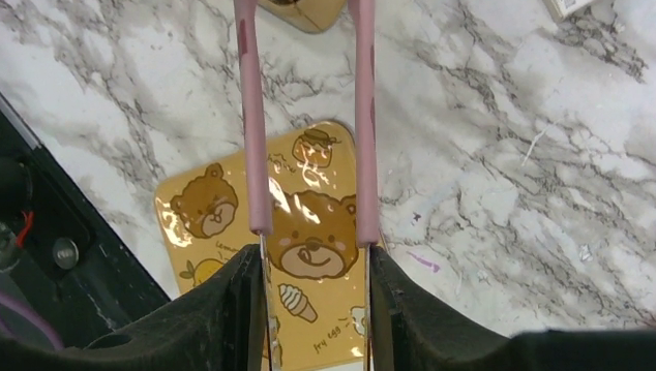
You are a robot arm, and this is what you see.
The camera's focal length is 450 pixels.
If you measured straight from the point at (101,41) to the point at (184,233) with a ruler, what would you get in inches? A rough figure will do. Number only. 7
Need to know the nearer one: the point at (595,154) or the point at (101,41). point at (595,154)
At what distance from the camera does the point at (312,275) appear in inches? A rough figure will do. Number only. 14
Is the point at (591,38) set back farther from the camera than the point at (115,239)? (Y/N) N
